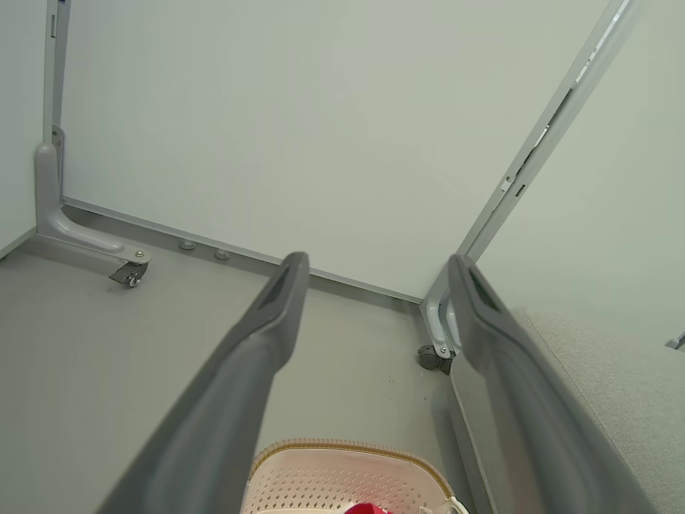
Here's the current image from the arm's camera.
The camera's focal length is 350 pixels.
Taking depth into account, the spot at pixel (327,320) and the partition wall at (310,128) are 470 mm apart.
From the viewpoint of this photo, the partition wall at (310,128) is 744 mm away.
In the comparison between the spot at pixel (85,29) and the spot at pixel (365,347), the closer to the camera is the spot at pixel (85,29).
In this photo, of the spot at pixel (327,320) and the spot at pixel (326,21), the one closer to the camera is the spot at pixel (326,21).
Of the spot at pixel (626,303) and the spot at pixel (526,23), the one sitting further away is the spot at pixel (626,303).
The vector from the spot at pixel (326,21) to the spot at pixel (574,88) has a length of 563 mm.
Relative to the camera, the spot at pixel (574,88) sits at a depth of 729 mm.
